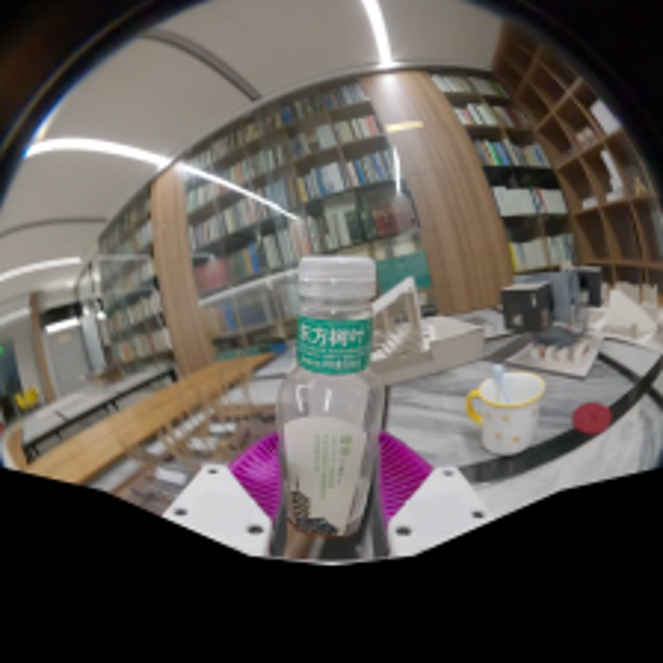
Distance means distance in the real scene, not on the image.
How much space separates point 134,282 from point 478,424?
157.87 inches

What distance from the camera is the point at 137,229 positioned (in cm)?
264.8

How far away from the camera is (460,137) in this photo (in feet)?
5.225

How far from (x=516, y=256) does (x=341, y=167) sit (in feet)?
5.580

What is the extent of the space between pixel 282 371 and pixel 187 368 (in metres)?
2.405

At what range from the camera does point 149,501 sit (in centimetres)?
24.9

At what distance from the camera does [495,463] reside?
26.3 centimetres

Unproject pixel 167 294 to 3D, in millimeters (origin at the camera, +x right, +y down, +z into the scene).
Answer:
(-2021, -444, 2689)

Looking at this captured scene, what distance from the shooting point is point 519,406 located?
24.2 centimetres

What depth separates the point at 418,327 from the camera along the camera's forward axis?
24.85 inches

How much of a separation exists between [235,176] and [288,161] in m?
0.603

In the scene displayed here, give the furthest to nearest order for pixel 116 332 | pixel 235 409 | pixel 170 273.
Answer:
1. pixel 116 332
2. pixel 170 273
3. pixel 235 409

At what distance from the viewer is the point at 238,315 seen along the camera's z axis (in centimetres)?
247.1

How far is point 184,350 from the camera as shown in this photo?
2771mm

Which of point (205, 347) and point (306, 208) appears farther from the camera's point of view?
point (205, 347)

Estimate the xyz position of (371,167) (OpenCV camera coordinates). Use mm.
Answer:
(338, -1399, 1879)

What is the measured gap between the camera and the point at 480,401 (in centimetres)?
30.1

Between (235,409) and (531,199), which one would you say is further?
(531,199)

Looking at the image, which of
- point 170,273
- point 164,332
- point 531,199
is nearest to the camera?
point 531,199

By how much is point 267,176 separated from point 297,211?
1.714 ft

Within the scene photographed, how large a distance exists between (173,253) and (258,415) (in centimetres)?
286.0

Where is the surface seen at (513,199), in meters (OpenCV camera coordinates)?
(1.592, -1.148, 1.610)
